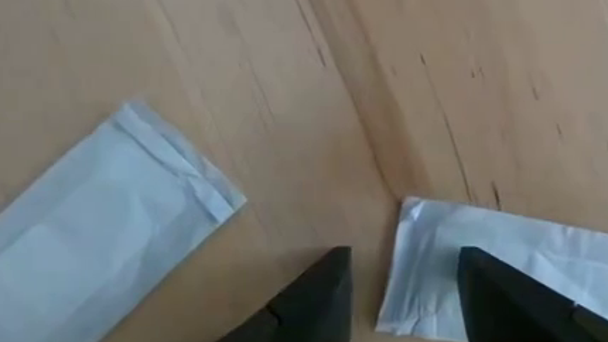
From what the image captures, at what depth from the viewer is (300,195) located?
9.8 cm

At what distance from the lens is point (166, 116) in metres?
0.098

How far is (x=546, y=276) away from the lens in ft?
0.324

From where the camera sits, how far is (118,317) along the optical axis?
99mm

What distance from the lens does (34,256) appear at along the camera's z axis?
98 mm

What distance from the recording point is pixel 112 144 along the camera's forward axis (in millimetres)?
98

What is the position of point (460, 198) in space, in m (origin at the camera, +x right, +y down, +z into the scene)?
(0.035, 0.006, 0.099)

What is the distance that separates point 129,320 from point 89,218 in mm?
22

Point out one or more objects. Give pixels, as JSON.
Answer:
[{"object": "crumpled white packet", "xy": [543, 277]}]

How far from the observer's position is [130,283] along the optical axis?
0.324 feet

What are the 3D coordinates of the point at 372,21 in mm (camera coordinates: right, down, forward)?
(15, -32, 97)

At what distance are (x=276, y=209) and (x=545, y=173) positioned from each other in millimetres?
61

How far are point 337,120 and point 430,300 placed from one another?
1.76 inches

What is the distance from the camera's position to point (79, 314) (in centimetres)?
9.9

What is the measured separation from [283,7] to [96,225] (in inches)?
2.30
